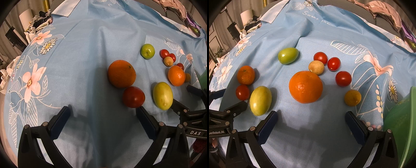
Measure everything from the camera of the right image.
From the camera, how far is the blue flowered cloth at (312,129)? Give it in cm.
Along the camera's viewing axis, the blue flowered cloth at (312,129) is 9.9 cm out.
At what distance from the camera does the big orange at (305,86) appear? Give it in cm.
From the viewpoint of this photo, the big orange at (305,86) is 8.9 cm away.
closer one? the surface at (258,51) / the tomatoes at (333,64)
The surface at (258,51) and the tomatoes at (333,64) differ in depth, and the closer of them is the tomatoes at (333,64).
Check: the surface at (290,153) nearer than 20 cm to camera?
Yes
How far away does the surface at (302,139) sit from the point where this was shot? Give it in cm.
The surface at (302,139) appears at a camera distance of 9.1 cm.
